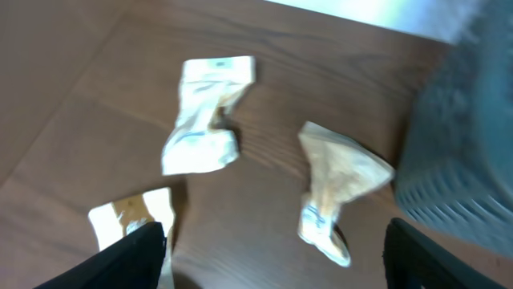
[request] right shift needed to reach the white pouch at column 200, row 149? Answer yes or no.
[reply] no
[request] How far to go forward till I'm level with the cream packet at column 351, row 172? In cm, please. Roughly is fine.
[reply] 26 cm
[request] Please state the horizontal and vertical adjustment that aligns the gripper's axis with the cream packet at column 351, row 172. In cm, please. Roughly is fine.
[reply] 14 cm to the right; 14 cm down
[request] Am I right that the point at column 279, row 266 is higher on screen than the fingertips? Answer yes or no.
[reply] no
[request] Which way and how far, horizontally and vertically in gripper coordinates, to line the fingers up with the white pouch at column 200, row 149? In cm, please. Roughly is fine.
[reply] 9 cm to the left; 11 cm down
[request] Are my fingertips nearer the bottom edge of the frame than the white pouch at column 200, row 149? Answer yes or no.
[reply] yes
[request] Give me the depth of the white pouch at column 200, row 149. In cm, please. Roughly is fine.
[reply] 41 cm
